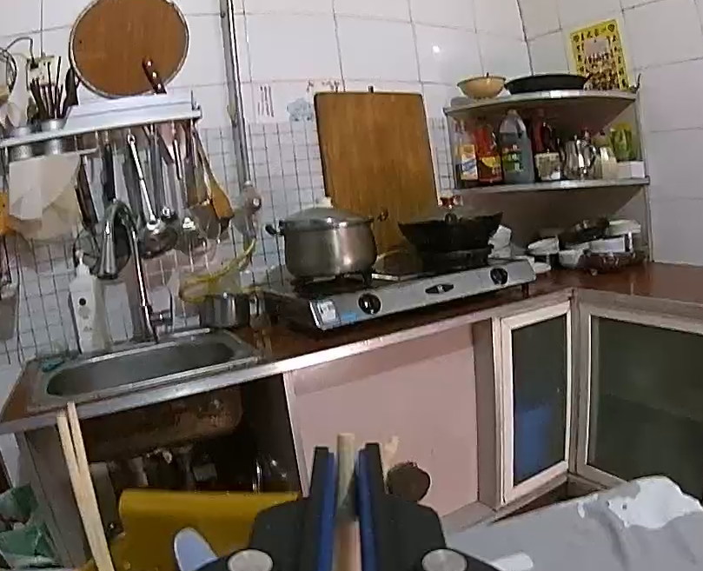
Estimate the true distance between the pale blue spoon at <192, 546> and point <32, 22>.
a. 98 centimeters
b. 35 centimeters
c. 164 centimeters
d. 59 centimeters
c. 164 centimeters

what depth is the pale blue spoon at <192, 546> at
a. 63 centimeters
b. 15 centimeters
c. 24 centimeters
d. 39 centimeters
c. 24 centimeters

Find the real distance, not the image one, between point <1, 136> and point <48, 554>.
a. 32 centimeters
b. 60 centimeters
c. 18 centimeters
d. 110 centimeters
d. 110 centimeters

Looking at this photo, what's the depth of point <48, 554>?
a. 101 centimeters
b. 53 centimeters
a. 101 centimeters

What distance separates point <32, 22> from the camera?
a. 126 centimeters
b. 294 centimeters
c. 193 centimeters
d. 449 centimeters
a. 126 centimeters

From the camera, how far is point <385, 178>?
a. 42 centimeters
b. 381 centimeters
c. 182 centimeters
d. 87 centimeters
c. 182 centimeters

point <1, 136> further than 60 centimeters from cam
a. No
b. Yes
b. Yes

